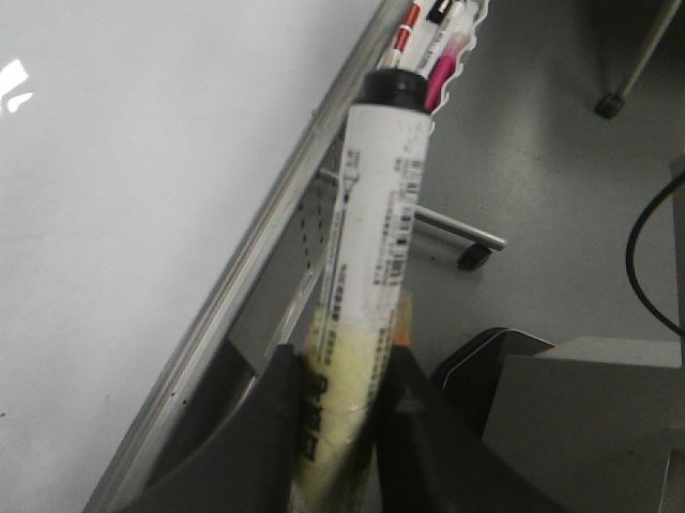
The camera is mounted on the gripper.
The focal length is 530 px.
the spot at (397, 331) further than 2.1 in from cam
yep

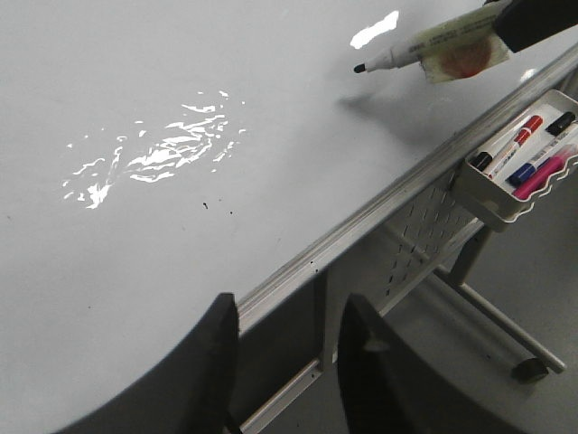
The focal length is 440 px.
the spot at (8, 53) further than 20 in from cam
nope

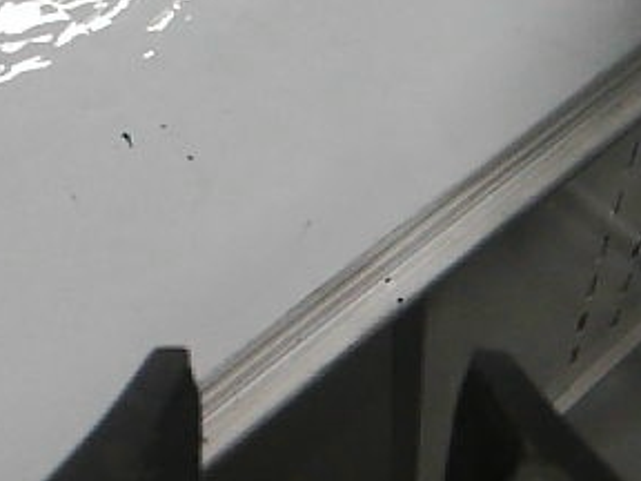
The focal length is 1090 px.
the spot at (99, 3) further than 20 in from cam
nope

